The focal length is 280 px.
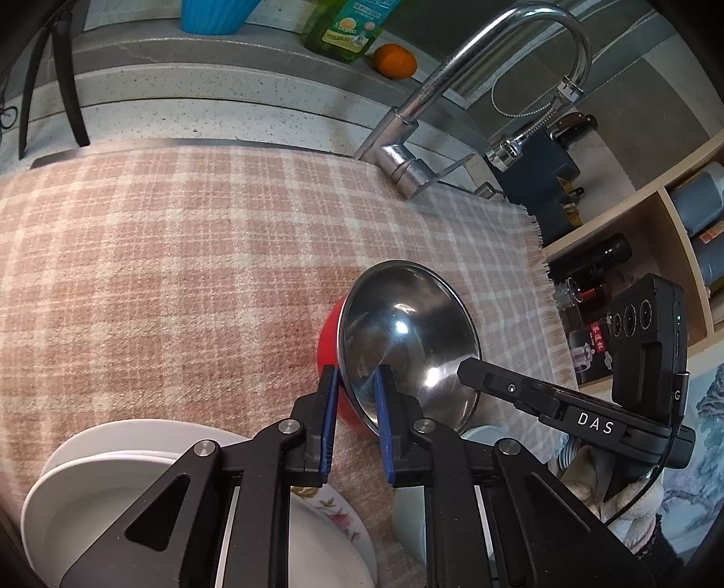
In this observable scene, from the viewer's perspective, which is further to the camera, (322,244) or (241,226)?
(322,244)

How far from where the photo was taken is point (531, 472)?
0.05 meters

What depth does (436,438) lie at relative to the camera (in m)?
0.07

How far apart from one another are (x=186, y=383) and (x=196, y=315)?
0.04m

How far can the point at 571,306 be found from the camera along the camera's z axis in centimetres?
43.2

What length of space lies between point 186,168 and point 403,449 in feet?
0.76

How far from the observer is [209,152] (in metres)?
0.19

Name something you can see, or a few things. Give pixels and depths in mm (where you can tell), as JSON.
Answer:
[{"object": "plaid cloth", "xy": [180, 253], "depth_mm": 149}, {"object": "green soap bottle", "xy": [348, 27]}, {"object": "faucet", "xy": [435, 87], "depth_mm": 201}, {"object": "blue cup", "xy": [212, 16]}]

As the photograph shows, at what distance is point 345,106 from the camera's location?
0.34m

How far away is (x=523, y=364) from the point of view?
31.8 centimetres

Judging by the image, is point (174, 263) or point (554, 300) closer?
point (174, 263)

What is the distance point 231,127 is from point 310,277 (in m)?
0.22

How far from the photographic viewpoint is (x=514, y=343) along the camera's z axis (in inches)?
12.51

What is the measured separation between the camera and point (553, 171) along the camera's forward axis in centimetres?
41.2

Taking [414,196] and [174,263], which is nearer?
[174,263]

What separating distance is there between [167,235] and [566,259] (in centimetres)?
62.7

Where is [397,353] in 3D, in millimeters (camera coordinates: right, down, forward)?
(27, 35, 185)

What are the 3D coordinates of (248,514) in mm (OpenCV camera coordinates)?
(-23, 46, 43)
